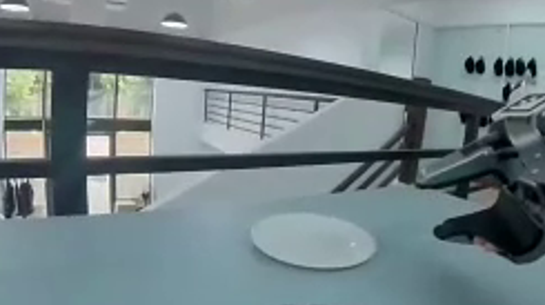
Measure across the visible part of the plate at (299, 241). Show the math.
Actual span ≈ 15.5 cm
Edges: (254, 241), (374, 241)
Span in the image = 374 − 254 = 120 px
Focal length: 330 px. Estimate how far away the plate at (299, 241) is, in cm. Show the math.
Depth = focal length × actual span ÷ span in the image = 330 × 15.5 ÷ 120 = 42.6 cm
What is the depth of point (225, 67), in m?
0.620
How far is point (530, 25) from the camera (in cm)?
389.7
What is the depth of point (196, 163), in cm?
66.6
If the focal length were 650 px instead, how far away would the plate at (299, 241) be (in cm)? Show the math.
Depth = focal length × actual span ÷ span in the image = 650 × 15.5 ÷ 120 = 84.0 cm
